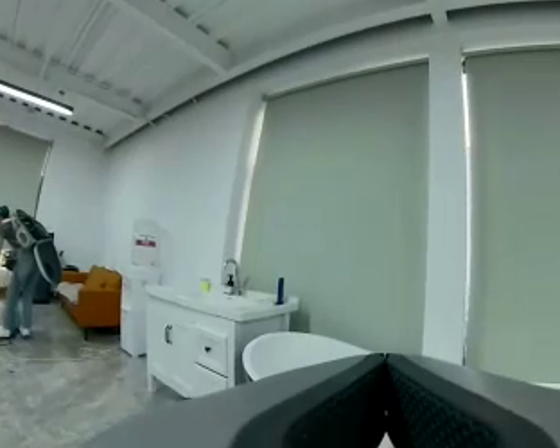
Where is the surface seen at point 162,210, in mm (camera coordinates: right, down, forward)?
(-1322, -147, 3181)

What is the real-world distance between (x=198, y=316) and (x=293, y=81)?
1.956 m

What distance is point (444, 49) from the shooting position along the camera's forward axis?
4.567ft

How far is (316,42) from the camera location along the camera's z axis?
6.263 feet

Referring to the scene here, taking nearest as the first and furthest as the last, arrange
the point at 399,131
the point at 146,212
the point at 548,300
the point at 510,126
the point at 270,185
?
the point at 548,300 → the point at 510,126 → the point at 399,131 → the point at 270,185 → the point at 146,212

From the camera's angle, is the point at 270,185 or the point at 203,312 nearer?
the point at 203,312

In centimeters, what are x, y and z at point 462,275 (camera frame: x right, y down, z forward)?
(88.4, 26.7, 112.8)

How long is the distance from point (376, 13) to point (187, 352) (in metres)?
2.489

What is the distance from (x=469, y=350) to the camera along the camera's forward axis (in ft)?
3.760

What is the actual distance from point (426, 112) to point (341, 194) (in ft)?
2.649

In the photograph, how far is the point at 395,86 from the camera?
1.706m

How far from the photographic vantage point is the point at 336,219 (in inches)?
72.20

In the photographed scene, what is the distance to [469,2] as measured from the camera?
1.120 meters

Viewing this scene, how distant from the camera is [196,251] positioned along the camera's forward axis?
2576 millimetres

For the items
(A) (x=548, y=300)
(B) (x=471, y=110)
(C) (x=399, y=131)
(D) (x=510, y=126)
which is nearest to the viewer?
(A) (x=548, y=300)

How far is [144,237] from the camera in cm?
289.0

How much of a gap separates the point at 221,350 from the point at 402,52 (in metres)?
2.223

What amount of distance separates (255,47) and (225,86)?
0.660 m

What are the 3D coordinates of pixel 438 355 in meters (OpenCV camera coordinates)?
(0.758, 0.694, 1.133)

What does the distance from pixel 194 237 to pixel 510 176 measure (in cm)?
256.2

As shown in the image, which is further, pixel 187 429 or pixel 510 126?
pixel 510 126

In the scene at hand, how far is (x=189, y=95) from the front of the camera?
3.048 metres
